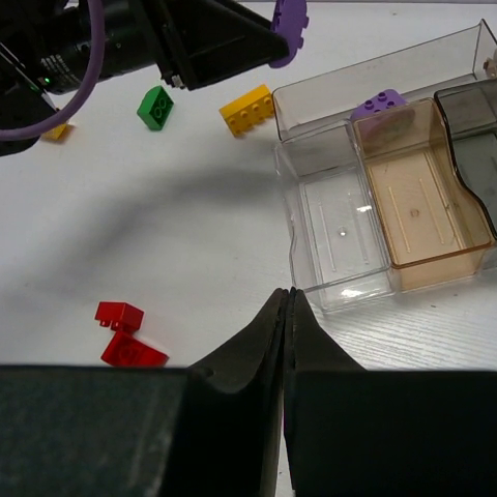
**The red lego at pixel (121,316) remains still. In the picture, must the green lego at pixel (155,108) travel down or up to get to it? Format: JSON**
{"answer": "down"}

**The camera is staying still. Which way should the red lego at pixel (121,316) move so it's centred from side to side in the photo? Format: JSON**
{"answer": "right"}

**Check this for me: is the red lego at pixel (121,316) narrower than 42 millimetres? Format: JSON**
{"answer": true}

**which way should the green lego at pixel (155,108) move sideways to be horizontally centered in the image? one word please. Format: JSON**
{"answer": "right"}

